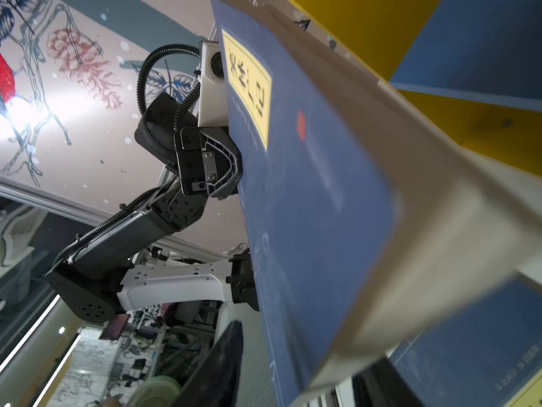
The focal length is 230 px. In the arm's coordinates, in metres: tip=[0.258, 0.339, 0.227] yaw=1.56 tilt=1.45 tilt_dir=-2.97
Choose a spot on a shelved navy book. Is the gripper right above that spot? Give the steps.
Shelved navy book: at (509, 353)
Where the gripper would land: (520, 402)
Error right in the picture ≈ 0.011 m (as if seen from straight overhead; perspective puts the point's pixel left of the landing spot)
Error up in the picture ≈ 0.026 m
Picture right, in the arm's axes = (cos(yaw), sin(yaw)) = (cos(1.56), sin(1.56)) = (0.011, 1.000)
Picture up, in the arm's axes = (-sin(yaw), cos(yaw)) = (-1.000, 0.011)
Move = error right × picture right + error up × picture up = 0.011 × (0.011, 1.000) + 0.026 × (-1.000, 0.011) = (-0.026, 0.011) m
New position = tip + move = (0.258, 0.339) + (-0.026, 0.011) = (0.232, 0.350) m
Distance to move = √((-0.026)² + 0.011²) = 0.028 m
Lined up (within 0.02 m)? 0.028 ≥ 0.02, so no
